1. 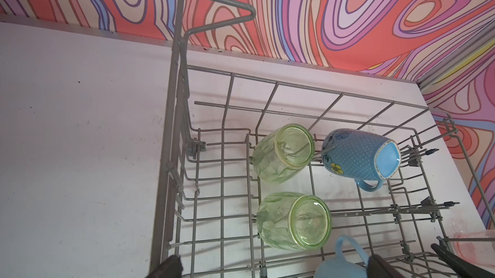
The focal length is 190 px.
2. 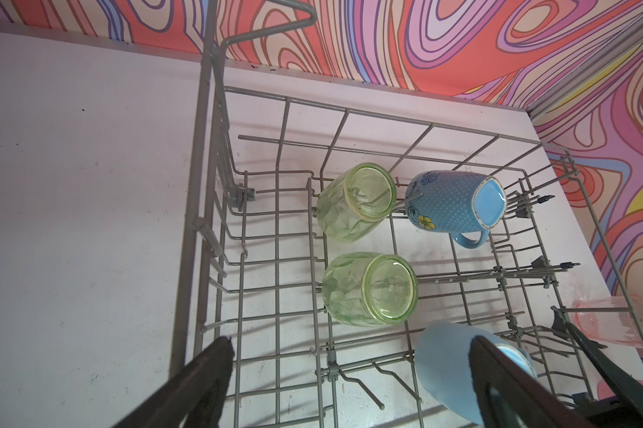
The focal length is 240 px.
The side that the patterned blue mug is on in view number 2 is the right.
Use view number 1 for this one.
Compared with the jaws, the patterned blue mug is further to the right in the image.
